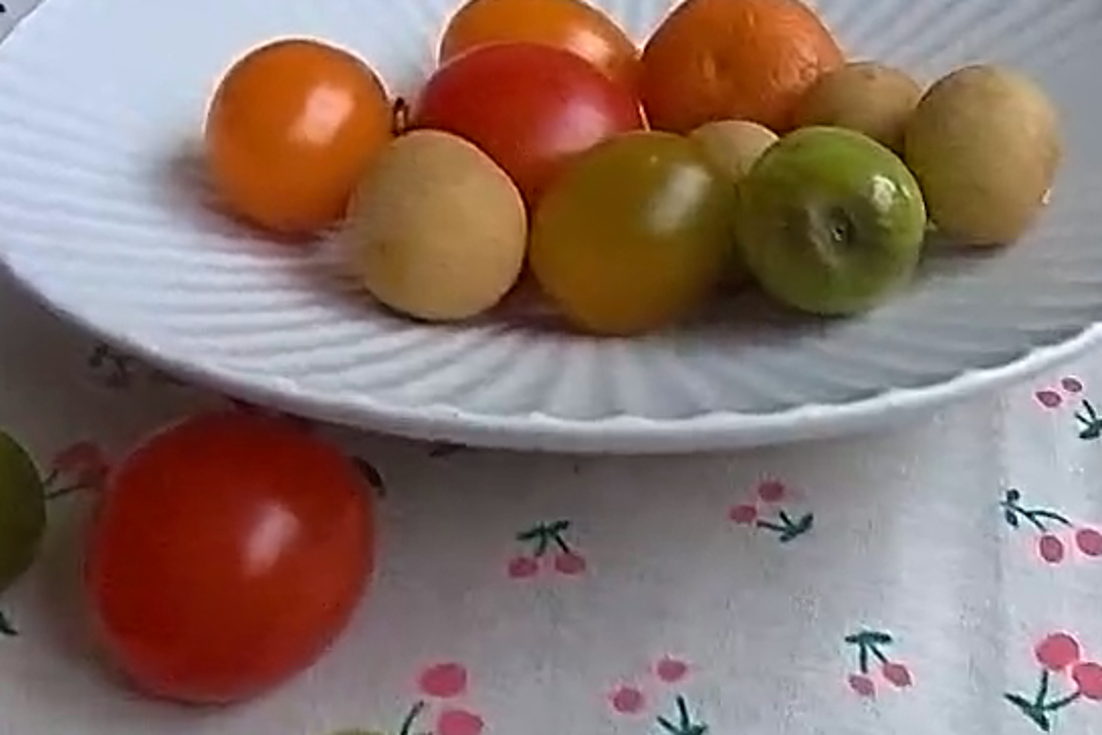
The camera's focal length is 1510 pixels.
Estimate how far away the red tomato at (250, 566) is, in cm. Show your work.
True size ≈ 3.6 cm
Opposite edges: (91, 523), (362, 597)
Size in pixels = √((362 − 91)² + (597 − 523)²) = 281 px
Depth = focal length × true size / size in pixels = 1510 × 3.6 / 281 = 19.3 cm
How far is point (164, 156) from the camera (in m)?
0.246
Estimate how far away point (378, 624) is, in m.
0.202
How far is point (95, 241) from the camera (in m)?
0.213
